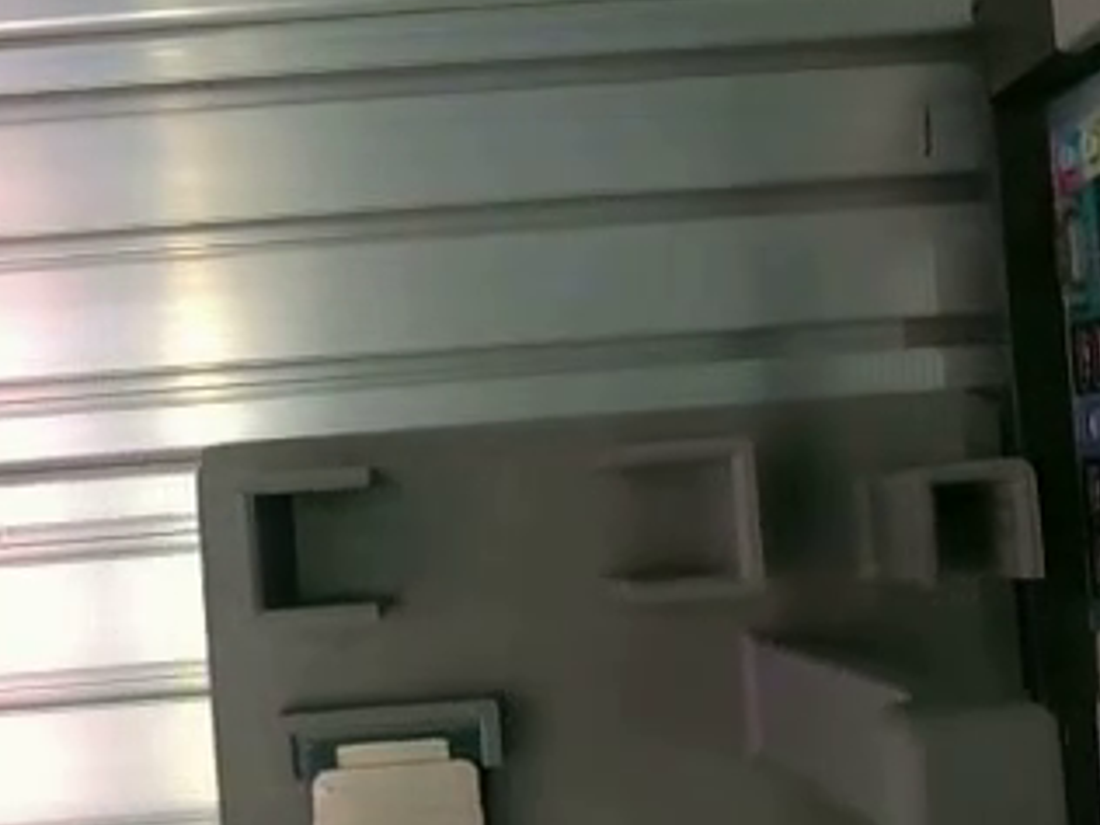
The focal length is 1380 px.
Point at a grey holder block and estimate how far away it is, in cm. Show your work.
Location: (959, 516)
Opposite edges: (861, 525), (1039, 519)
Size in pixels = sqrt((1039 - 861)^2 + (525 - 519)^2) = 178 px
Real size: about 4.5 cm
Distance = focal length * real size / size in pixels = 1380 * 4.5 / 178 = 34.9 cm
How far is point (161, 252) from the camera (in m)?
0.373
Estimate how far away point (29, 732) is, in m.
0.367
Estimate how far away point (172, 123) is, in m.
0.374
